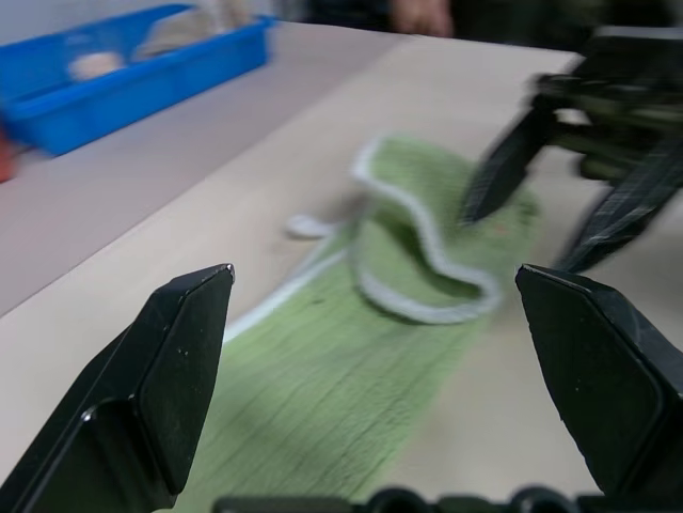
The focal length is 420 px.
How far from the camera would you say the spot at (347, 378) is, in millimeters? 224 mm.
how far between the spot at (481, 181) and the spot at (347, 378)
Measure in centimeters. 12.2 cm.
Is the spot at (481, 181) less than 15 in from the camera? Yes.
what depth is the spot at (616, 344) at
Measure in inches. 2.7 in.
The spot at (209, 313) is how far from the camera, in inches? 3.4 in.
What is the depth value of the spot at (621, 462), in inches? 2.6 in.
